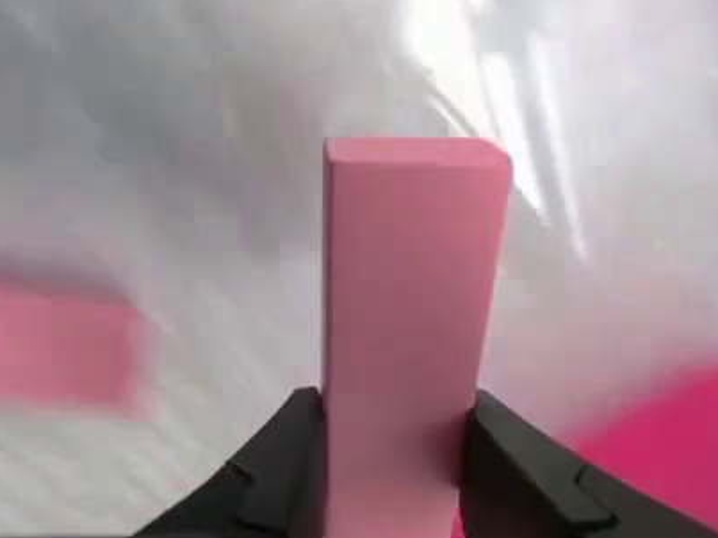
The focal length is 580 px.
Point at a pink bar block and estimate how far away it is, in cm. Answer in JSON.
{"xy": [414, 189], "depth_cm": 7.1}
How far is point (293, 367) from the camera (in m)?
0.16
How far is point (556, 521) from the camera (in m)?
0.06
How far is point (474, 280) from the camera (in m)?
0.08
